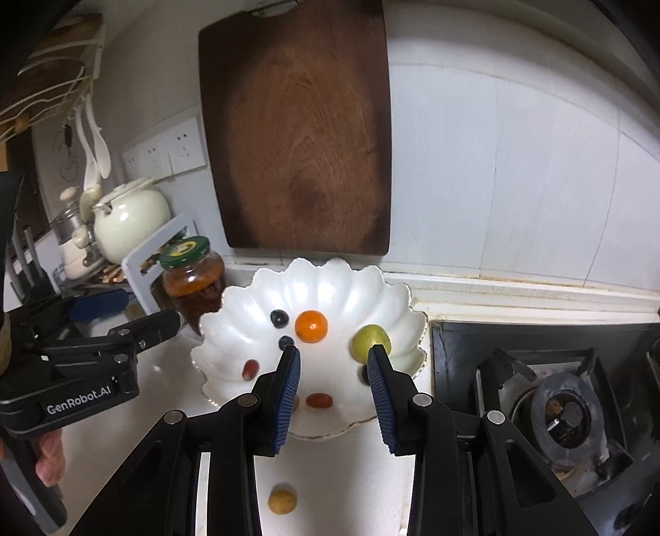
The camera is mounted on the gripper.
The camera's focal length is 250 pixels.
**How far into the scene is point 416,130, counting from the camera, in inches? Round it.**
Around 11 inches.

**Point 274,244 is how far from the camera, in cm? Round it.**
Close to 39 centimetres.

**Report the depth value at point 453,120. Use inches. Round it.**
10 inches or so.

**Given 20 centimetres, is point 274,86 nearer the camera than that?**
No

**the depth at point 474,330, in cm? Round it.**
The camera is 33 centimetres from point 474,330.

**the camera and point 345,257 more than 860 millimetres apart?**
No

